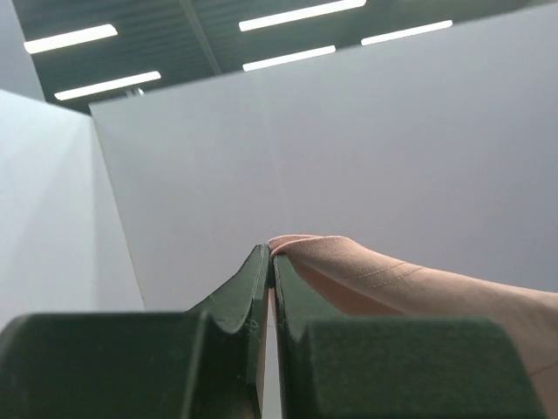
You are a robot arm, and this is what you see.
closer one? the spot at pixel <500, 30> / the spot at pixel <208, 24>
the spot at pixel <500, 30>
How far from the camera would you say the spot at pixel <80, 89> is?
126.8 inches
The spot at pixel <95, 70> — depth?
121.7 inches
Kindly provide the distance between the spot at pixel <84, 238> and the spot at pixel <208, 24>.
106.5 inches
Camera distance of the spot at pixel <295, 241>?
5.7 inches
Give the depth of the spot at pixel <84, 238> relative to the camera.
26.2 inches
